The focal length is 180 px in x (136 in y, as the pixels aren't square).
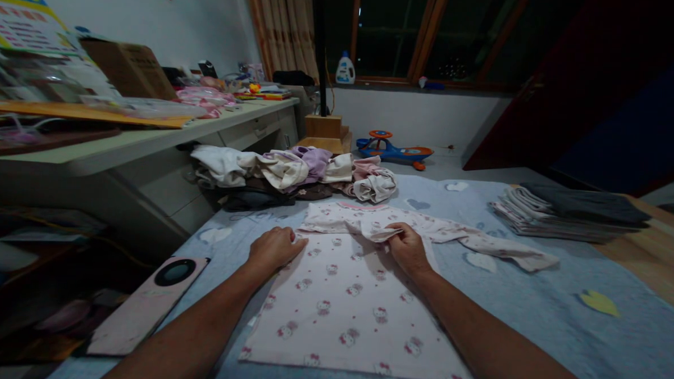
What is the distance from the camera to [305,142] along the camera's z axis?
0.909 m

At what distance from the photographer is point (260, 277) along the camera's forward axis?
0.937 feet

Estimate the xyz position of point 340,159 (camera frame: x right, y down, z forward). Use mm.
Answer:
(13, -120, 543)

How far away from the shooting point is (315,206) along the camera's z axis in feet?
1.670

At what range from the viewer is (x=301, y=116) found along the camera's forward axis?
1.272 m

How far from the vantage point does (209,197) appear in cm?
53.7

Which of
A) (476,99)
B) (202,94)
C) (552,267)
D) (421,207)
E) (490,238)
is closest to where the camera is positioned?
(552,267)

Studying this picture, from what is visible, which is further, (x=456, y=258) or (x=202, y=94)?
(x=202, y=94)

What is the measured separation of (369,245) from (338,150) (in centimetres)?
59.0

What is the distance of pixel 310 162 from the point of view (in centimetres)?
50.6

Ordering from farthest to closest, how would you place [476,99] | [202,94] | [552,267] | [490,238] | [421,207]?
[476,99]
[202,94]
[421,207]
[490,238]
[552,267]

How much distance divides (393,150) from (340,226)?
1.715 metres

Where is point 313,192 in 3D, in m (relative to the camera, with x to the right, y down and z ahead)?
(-0.071, 0.011, 0.539)

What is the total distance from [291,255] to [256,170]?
333mm

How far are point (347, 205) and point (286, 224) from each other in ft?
0.605

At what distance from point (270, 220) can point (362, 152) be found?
172.8 centimetres

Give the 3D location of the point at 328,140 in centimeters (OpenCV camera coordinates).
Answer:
(-4.4, -33.4, 91.9)

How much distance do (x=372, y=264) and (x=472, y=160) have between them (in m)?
2.126

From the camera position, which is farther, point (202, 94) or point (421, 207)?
point (202, 94)

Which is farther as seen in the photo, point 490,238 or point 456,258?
point 490,238

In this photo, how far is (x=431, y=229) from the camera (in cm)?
44.8

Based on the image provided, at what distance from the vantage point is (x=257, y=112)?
0.735 metres

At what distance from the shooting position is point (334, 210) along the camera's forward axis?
0.509 m
